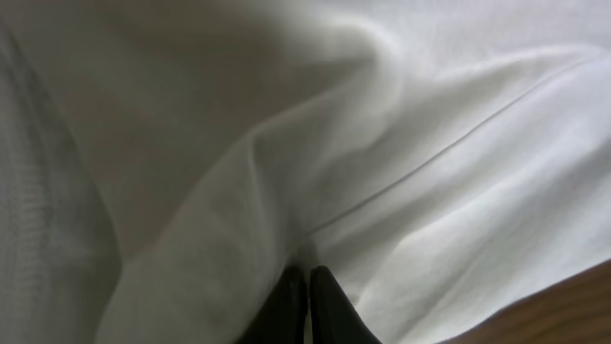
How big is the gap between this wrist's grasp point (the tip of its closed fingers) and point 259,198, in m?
0.03

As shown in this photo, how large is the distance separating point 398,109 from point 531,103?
5.6 cm

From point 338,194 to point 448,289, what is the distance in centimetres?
6.5

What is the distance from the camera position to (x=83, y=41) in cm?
9.8

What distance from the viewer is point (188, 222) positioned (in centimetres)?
10.8

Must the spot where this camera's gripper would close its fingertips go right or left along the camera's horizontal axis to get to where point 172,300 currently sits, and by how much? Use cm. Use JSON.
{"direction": "left", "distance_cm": 4.7}

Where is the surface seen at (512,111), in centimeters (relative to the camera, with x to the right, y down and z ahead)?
(8.2, -2.5, 12.4)

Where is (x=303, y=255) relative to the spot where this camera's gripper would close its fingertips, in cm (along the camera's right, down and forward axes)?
(-0.1, -0.2, 2.2)

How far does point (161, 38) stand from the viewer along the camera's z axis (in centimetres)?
9.9

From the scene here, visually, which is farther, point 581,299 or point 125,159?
point 581,299

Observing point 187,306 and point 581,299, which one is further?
point 581,299

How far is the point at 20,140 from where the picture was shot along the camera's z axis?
0.10 meters

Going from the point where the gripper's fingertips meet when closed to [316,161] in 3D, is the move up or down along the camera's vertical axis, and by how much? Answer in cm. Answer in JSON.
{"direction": "up", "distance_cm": 3.8}

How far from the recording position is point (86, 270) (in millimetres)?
108

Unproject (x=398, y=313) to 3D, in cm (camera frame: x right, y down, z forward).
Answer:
(3.8, 5.9, 12.8)

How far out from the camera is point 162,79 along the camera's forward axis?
103mm

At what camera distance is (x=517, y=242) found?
0.13m

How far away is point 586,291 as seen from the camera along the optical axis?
13.0 centimetres

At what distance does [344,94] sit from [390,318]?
92 mm

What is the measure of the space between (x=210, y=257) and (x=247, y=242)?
1.4cm

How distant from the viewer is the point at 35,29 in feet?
0.31

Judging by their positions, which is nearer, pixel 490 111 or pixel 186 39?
pixel 186 39

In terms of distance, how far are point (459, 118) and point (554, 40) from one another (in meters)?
0.04

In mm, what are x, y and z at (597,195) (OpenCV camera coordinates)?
(122, 10, 129)
